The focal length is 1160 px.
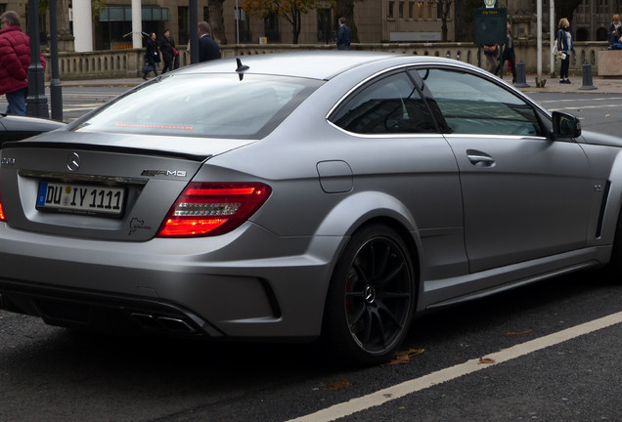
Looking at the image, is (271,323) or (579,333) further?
(579,333)

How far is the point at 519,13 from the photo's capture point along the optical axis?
4650 cm

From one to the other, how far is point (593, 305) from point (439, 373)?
1867mm

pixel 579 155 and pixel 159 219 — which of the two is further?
pixel 579 155

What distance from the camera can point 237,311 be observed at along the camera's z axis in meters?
4.69

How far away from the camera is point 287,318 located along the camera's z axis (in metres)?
4.82

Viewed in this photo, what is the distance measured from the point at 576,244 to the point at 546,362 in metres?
1.50

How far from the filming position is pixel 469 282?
5.82m

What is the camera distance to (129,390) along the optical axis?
496 cm

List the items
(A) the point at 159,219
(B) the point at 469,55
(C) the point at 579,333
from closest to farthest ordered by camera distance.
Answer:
1. (A) the point at 159,219
2. (C) the point at 579,333
3. (B) the point at 469,55

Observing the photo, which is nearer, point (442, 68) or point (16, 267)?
point (16, 267)

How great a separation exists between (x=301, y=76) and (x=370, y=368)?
1.42 metres

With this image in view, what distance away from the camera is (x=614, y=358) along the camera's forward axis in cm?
542

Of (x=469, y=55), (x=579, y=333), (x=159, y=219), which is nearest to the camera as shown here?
(x=159, y=219)

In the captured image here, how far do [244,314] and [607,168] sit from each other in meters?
3.08

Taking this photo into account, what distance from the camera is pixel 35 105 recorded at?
18.7 meters

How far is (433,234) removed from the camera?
556 cm

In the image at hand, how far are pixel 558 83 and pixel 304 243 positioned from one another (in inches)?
1322

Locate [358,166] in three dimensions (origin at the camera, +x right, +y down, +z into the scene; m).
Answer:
(0.21, -0.20, 5.13)

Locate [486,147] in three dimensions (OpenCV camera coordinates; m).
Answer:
(0.90, -0.33, 5.96)

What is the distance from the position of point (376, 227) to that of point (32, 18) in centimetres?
1496

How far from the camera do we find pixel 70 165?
491 cm

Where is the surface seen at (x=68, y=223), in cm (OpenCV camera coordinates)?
(-102, 5, 490)
